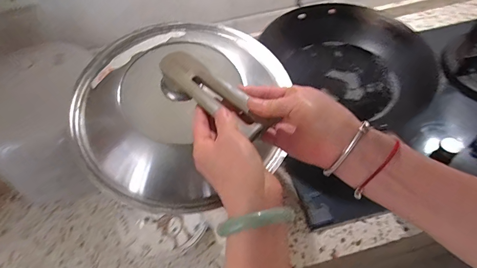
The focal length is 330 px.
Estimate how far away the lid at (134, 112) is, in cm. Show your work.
Edges: (76, 84), (291, 84)
True span ≈ 31.0 cm
Apparent span = 291 − 76 = 215 px
Distance = focal length × true span ÷ apparent span = 330 × 31.0 ÷ 215 = 47.6 cm
